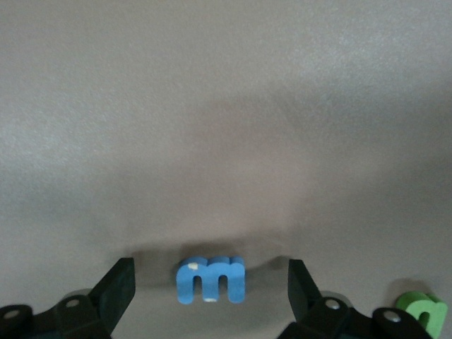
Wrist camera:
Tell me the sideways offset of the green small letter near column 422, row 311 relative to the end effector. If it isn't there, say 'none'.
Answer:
right 11.8 centimeters
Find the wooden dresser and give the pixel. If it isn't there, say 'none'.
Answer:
none
